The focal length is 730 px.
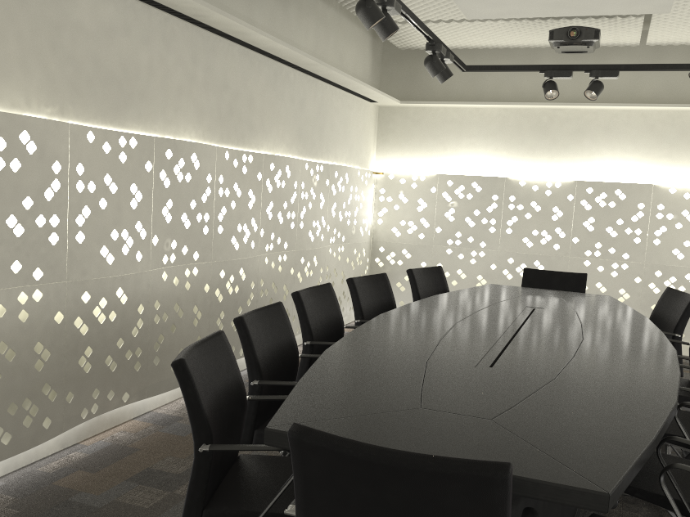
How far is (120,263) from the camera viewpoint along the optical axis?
129 inches

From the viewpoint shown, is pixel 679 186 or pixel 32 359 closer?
pixel 32 359

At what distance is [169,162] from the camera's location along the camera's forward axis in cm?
360

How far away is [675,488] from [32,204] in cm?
241

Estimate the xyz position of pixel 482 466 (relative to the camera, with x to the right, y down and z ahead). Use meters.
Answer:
(0.23, 0.35, 1.23)

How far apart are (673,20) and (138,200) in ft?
12.6

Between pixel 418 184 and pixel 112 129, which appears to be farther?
pixel 418 184

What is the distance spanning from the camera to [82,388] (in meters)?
3.15

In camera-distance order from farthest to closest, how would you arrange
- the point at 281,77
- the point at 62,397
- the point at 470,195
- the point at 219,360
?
the point at 470,195, the point at 281,77, the point at 62,397, the point at 219,360

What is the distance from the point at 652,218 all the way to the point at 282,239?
315cm

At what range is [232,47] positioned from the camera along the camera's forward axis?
423 cm

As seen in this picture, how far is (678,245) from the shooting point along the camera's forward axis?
6.01 metres

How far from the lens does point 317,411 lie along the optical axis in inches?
70.1

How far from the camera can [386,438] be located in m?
1.62

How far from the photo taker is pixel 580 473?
1.49m

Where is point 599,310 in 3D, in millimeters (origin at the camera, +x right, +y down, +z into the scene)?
(1341, 275, 3867)

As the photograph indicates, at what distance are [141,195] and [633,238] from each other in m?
4.29

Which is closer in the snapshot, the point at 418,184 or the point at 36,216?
the point at 36,216

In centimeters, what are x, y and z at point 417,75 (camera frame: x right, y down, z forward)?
(67, -170, 679)

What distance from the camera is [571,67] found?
478 centimetres

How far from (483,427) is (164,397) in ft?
8.26

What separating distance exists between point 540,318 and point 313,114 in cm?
268

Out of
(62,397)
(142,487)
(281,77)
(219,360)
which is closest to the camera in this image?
(219,360)
